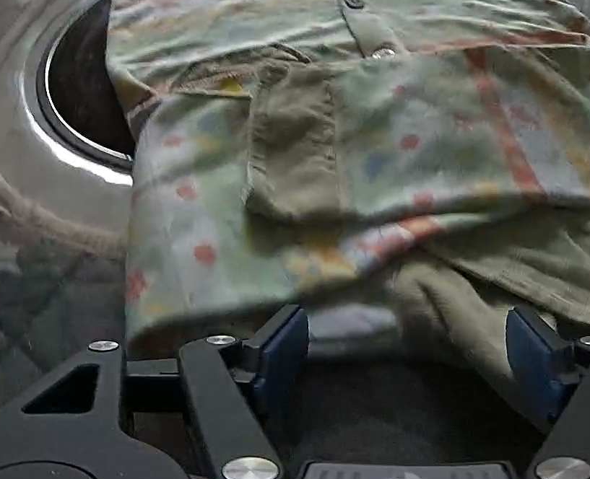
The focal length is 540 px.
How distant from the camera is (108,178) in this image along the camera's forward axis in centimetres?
24.4

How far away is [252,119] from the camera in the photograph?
9.50 inches

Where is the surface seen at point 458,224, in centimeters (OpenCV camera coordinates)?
(6.3, -0.5, 20.3)

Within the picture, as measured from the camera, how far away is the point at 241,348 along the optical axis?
11.2cm

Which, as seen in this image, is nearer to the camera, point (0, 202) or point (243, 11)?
point (0, 202)

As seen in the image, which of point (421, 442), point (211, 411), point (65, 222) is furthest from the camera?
point (65, 222)

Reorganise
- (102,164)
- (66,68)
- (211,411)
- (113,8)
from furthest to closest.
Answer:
(113,8) > (66,68) > (102,164) > (211,411)

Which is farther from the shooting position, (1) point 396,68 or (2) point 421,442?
(1) point 396,68

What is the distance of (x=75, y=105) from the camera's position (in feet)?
0.91

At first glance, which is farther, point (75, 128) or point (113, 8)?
point (113, 8)

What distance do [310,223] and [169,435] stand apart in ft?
0.32

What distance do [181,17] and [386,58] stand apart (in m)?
0.15

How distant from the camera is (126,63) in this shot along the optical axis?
0.29 metres

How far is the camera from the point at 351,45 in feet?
1.00

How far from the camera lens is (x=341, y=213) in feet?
0.70

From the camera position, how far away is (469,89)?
9.90 inches

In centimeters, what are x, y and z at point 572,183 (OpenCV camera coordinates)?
(12.3, -2.4, 21.7)

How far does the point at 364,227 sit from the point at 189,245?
68mm

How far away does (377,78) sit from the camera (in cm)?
25.8

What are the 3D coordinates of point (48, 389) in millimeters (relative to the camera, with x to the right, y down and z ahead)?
(-43, 26, 83)

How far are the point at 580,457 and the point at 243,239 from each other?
157mm

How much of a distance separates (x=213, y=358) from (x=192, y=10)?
11.62 inches

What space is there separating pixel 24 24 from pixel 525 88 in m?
0.34
